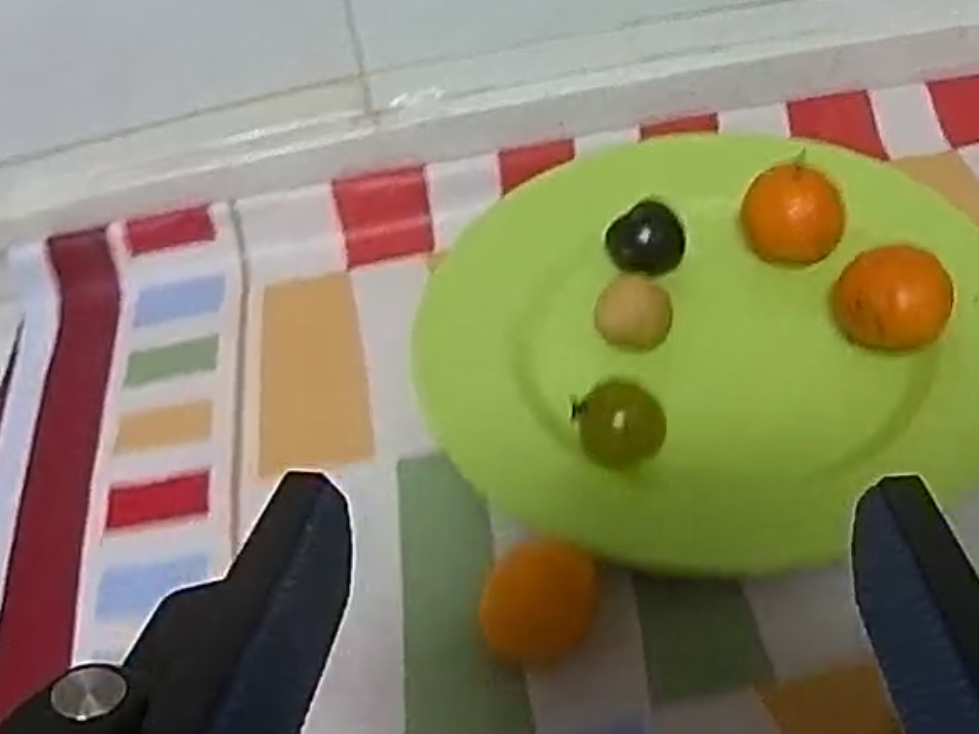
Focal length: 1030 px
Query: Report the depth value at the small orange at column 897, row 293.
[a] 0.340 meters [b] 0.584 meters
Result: a
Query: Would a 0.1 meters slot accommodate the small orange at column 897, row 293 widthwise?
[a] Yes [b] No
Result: a
